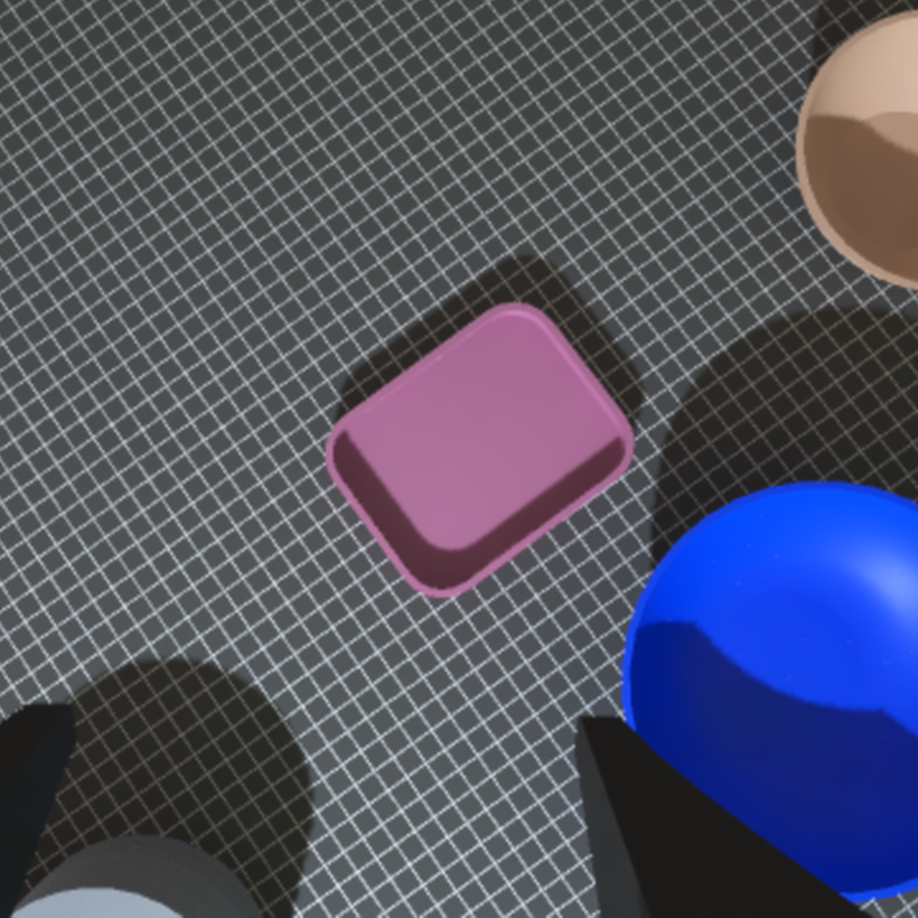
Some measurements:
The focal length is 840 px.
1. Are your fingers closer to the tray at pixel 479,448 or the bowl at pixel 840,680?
the tray
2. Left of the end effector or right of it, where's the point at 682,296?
right
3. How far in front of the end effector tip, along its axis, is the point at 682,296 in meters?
0.272 m
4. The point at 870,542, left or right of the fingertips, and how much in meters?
0.191 m to the right
